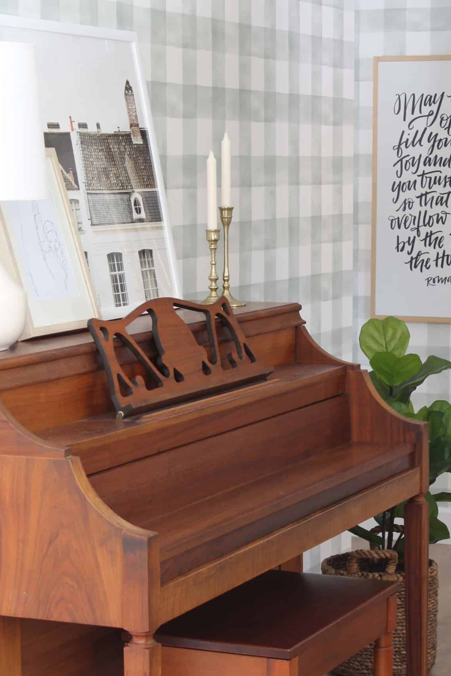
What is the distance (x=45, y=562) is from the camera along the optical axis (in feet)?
6.68

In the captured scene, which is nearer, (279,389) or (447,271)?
(279,389)

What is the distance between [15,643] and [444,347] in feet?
10.0

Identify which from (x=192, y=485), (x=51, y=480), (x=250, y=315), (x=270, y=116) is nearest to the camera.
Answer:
(x=51, y=480)

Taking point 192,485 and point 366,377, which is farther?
point 366,377

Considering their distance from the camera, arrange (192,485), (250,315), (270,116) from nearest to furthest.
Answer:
(192,485) → (250,315) → (270,116)

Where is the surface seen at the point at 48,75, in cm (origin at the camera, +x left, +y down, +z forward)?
(38, -56, 265)

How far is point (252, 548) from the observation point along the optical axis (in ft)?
7.56

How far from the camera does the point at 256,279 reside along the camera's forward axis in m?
3.68

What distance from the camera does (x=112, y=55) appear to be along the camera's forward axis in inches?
114

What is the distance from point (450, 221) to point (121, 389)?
2769 millimetres

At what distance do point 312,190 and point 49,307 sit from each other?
163 cm

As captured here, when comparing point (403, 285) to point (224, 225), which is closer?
point (224, 225)

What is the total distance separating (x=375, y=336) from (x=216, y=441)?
3.68ft

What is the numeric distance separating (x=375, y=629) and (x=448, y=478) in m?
2.36

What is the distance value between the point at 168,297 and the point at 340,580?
745mm

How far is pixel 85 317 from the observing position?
8.59 feet

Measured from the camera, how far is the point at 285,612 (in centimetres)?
252

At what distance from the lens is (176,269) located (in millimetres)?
3033

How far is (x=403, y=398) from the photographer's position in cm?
357

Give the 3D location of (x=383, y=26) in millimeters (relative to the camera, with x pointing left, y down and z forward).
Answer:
(-623, -1227, 4864)

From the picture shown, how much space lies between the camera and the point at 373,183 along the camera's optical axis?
4949 mm

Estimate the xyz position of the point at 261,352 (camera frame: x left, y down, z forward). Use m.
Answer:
(-0.09, 0.04, 3.03)
